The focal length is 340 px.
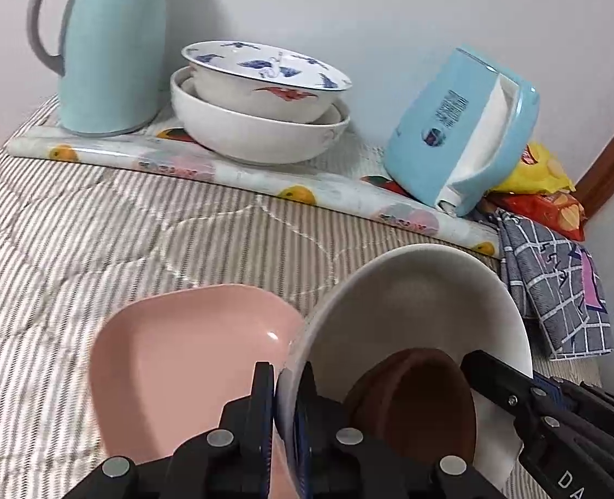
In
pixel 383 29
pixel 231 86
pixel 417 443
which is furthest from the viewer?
pixel 383 29

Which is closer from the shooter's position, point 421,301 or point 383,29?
point 421,301

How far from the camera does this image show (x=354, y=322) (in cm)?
12.8

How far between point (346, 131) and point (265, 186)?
0.228m

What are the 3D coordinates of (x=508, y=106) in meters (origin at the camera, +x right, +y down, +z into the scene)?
(0.209, -0.153, 0.281)

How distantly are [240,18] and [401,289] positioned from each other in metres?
0.397

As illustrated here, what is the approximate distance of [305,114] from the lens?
11.72 inches

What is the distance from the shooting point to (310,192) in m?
0.323

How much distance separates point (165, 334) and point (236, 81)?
0.210 metres

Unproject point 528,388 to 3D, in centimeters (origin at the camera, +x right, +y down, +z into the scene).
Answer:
(9.5, 5.5, 11.0)

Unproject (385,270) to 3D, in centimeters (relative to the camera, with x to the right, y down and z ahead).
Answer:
(2.9, 0.7, 12.3)

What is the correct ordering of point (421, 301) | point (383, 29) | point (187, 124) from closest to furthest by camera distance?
point (421, 301), point (187, 124), point (383, 29)

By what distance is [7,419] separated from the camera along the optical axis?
0.429 ft

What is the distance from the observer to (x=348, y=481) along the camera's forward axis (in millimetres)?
62

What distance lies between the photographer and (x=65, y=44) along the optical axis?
225 millimetres

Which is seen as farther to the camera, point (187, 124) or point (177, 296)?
point (187, 124)

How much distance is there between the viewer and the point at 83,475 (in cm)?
13.3

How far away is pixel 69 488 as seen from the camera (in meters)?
0.124

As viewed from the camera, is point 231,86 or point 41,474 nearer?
point 41,474

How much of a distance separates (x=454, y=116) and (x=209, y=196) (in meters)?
0.278

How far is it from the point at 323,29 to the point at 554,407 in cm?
44.8

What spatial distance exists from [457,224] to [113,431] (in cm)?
38.2

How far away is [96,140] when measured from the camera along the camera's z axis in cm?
28.1
